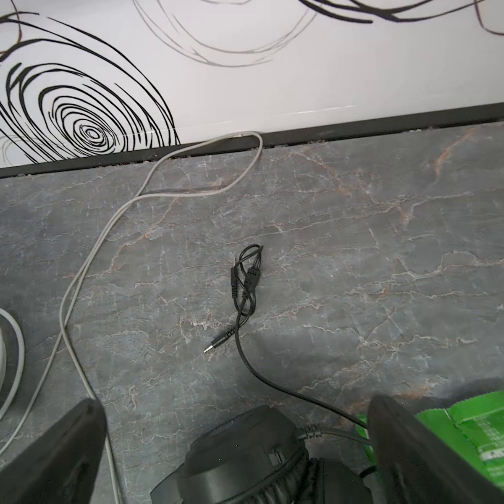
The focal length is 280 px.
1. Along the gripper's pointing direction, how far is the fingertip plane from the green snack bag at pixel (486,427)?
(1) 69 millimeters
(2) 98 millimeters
(1) 69 millimeters
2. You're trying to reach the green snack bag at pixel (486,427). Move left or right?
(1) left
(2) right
(2) right
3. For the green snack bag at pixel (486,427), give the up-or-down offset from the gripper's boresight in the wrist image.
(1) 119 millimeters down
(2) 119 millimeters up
(1) 119 millimeters down
